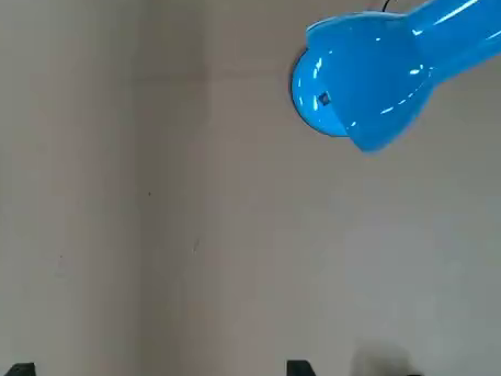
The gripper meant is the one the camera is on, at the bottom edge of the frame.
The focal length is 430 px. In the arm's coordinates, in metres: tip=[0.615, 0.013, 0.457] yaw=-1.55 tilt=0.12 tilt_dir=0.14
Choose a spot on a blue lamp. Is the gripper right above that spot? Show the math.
Blue lamp: at (368, 70)
Going straight down, the gripper lands at: (188, 254)
Gap right in the image ~ 0.128 m
Gap up in the image ~ 0.151 m
Image right, in the arm's axes = (cos(yaw), sin(yaw)) = (cos(-1.55), sin(-1.55)) = (0.021, -1.000)
Image up, in the arm's axes = (-sin(yaw), cos(yaw)) = (1.000, 0.021)
Move = gap right * image right + gap up * image up = 0.128 * (0.021, -1.000) + 0.151 * (1.000, 0.021) = (0.154, -0.125) m
Goal = tip + move = (0.615, 0.013) + (0.154, -0.125) = (0.769, -0.112) m
Length of the move = sqrt(0.154**2 + (-0.125)**2) = 0.198 m
Lined up (within 0.02 m)? 0.198 >= 0.02, so no
